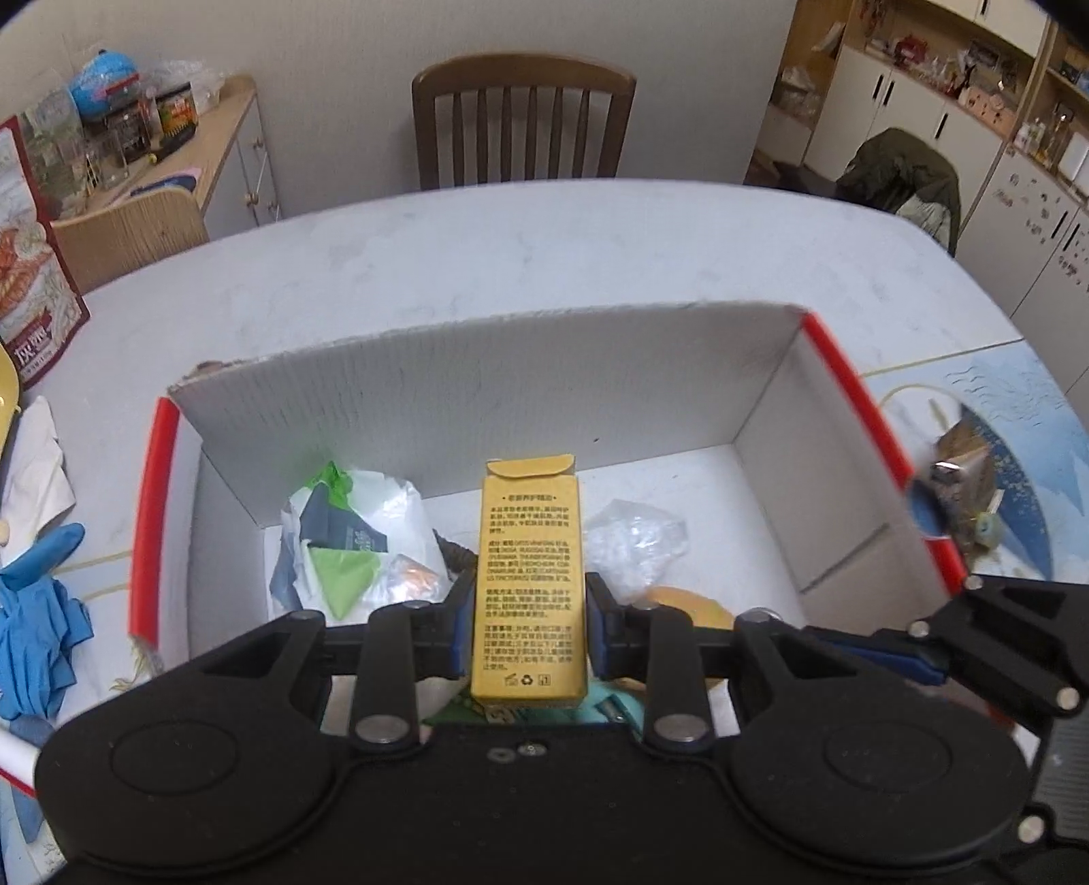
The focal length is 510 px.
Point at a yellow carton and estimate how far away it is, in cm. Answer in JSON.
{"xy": [531, 597], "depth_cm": 13.5}
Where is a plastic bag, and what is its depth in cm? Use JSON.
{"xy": [629, 542], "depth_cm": 20.9}
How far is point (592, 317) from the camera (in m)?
0.182
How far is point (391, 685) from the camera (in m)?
0.070
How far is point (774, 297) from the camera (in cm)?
37.8
